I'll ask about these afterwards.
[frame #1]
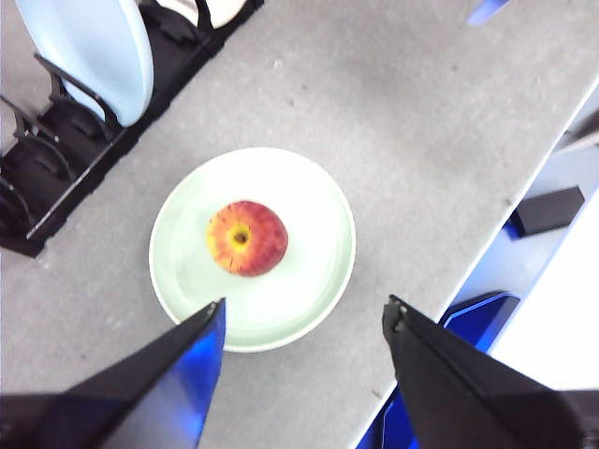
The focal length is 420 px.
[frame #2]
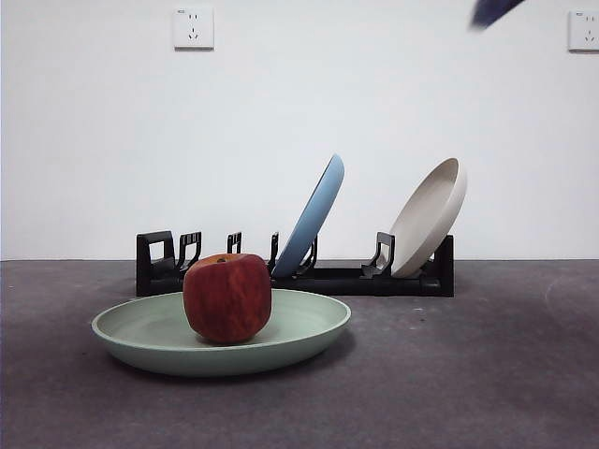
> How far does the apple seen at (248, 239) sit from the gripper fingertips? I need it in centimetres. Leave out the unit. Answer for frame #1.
25.0
